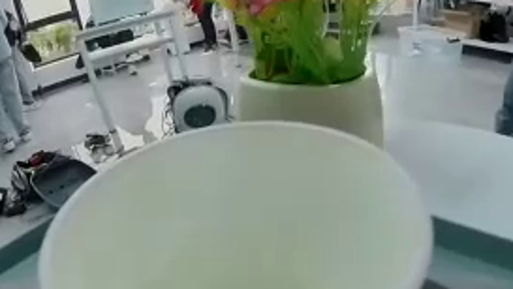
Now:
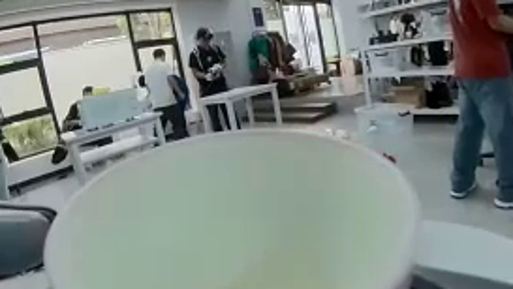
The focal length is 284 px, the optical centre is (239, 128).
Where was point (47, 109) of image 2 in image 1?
[72, 13]
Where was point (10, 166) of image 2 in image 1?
[33, 70]
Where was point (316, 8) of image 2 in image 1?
out of view
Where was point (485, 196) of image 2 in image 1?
out of view
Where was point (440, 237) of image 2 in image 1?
[503, 159]
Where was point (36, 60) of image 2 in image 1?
out of view
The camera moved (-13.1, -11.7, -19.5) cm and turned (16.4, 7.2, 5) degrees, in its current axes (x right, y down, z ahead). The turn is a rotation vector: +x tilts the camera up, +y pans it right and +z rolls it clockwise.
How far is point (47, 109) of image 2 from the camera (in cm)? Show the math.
Match in image 1: (72, 13)
Lens distortion: too large to triangulate
Depth by eye ≈ 409.3 cm
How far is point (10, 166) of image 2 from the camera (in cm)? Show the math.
Match in image 1: (33, 70)
Lens distortion: too large to triangulate
Depth by eye ≈ 347.9 cm
